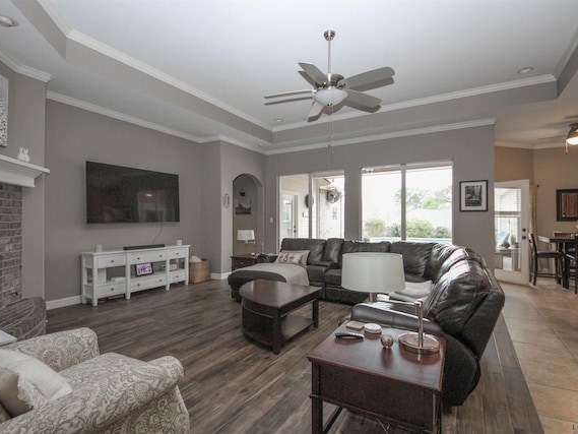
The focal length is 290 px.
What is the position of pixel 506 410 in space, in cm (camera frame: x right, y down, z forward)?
(145, 129, 194)

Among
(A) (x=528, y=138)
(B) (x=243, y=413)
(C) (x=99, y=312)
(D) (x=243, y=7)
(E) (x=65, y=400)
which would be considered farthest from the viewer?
(A) (x=528, y=138)

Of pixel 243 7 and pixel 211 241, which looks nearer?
pixel 243 7

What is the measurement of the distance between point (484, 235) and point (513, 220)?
1561 millimetres

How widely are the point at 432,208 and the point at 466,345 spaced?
13.8 ft

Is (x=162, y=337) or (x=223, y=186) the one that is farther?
(x=223, y=186)

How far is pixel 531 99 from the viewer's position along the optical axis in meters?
4.16

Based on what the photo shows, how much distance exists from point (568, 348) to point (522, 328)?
554 millimetres

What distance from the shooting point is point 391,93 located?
15.3 feet

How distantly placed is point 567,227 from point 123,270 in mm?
9138

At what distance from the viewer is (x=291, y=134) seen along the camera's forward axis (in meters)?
6.36

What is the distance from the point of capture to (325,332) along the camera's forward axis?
3281 mm

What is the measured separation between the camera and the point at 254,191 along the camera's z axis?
7.56 meters

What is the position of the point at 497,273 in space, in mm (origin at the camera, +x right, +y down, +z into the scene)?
(4410, 1204, 6126)

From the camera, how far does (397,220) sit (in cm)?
591

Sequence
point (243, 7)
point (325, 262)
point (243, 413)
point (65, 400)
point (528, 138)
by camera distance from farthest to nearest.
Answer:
point (528, 138), point (325, 262), point (243, 7), point (243, 413), point (65, 400)

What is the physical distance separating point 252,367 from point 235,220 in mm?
5614

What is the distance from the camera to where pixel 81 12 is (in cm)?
291

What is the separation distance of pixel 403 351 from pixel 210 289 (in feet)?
14.0

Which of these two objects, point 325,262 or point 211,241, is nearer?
point 325,262

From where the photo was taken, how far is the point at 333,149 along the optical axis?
6.50 metres

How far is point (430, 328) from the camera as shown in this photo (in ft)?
6.01

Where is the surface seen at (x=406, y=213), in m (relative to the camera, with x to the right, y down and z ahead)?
(2.35, -0.06, 5.80)
